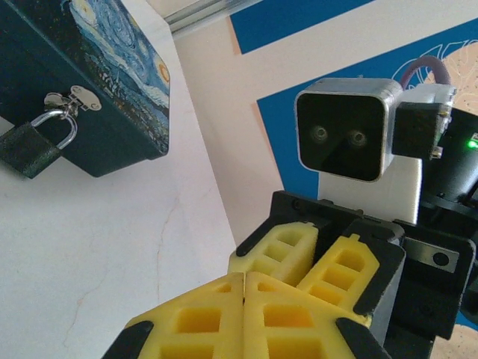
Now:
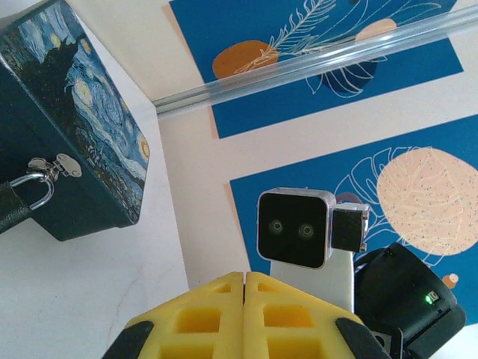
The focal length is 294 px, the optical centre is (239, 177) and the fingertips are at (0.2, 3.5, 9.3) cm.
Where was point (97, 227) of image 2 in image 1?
[129, 161]
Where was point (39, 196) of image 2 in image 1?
[64, 134]
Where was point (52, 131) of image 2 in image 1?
[58, 59]
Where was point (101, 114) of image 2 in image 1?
[109, 35]
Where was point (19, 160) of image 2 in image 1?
[34, 97]
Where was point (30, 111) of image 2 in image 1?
[28, 35]
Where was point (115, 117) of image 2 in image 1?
[125, 37]
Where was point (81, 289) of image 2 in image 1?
[124, 220]
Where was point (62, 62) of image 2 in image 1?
out of view
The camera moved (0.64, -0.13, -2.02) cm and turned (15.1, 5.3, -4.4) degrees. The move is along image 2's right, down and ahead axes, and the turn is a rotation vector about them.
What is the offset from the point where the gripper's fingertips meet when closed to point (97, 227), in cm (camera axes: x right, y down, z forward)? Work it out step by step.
Same point in image 1: (129, 161)
Lens distortion: small
With the camera's turn undone = (129, 161) rotated by (-15.1, -5.3, 4.4) degrees = (93, 230)
Shift in x = 93 - 97 = -4 px, too small to triangulate
Estimated depth ≈ 26.6 cm
Right of the camera ≈ -13.0 cm
Down from the camera ≈ 4.5 cm
Offset = (right, down, depth) - fingertips = (-13.0, 4.5, 26.6) - (0.2, 3.5, 9.3) = (-13.2, 1.0, 17.3) cm
Is that point where the fingertips would close? no
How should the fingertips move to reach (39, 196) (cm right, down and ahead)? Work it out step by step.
Same point in image 1: (64, 134)
Lens distortion: small, but there's too little parallax to triangulate reliably
Estimated depth ≈ 22.2 cm
Right of the camera ≈ -15.3 cm
Down from the camera ≈ 1.4 cm
Offset = (right, down, depth) - fingertips = (-15.3, 1.4, 22.2) - (0.2, 3.5, 9.3) = (-15.5, -2.1, 12.9) cm
Is that point where the fingertips would close? no
